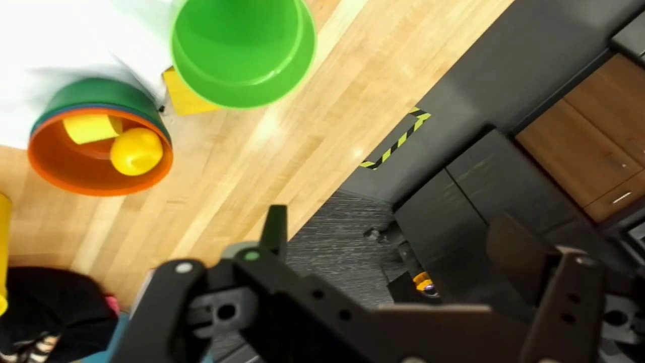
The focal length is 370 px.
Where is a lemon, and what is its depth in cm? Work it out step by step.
Position in the image: (136, 151)
Opposite edges: (112, 163), (160, 139)
Size in the image = √((160 - 112)² + (163 - 139)²) = 54 px
True size ≈ 5.2 cm
Depth = focal length × true size / size in the image = 370 × 5.2 / 54 = 35.6 cm
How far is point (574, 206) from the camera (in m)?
2.08
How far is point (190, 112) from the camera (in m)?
0.37
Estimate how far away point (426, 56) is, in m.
0.48
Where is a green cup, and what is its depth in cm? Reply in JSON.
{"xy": [244, 52], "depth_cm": 28.4}
